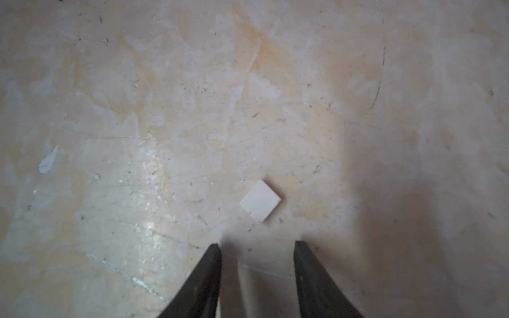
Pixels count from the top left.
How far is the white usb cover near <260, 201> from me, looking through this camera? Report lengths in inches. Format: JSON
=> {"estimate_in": 4.1}
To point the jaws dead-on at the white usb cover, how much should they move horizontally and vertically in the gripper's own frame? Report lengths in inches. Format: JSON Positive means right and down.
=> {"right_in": 0.1, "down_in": -0.8}
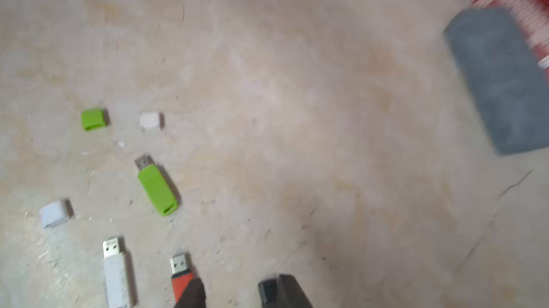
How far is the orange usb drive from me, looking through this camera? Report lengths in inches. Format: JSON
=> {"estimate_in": 8.4}
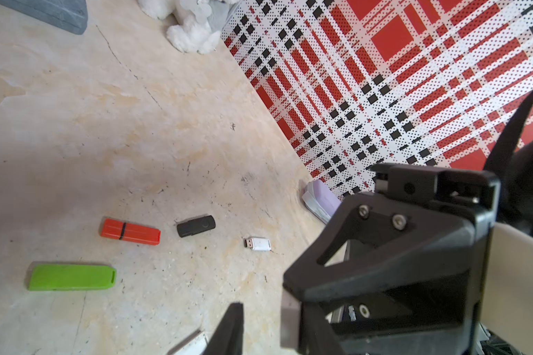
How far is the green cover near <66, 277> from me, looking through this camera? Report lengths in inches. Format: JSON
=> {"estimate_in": 7.8}
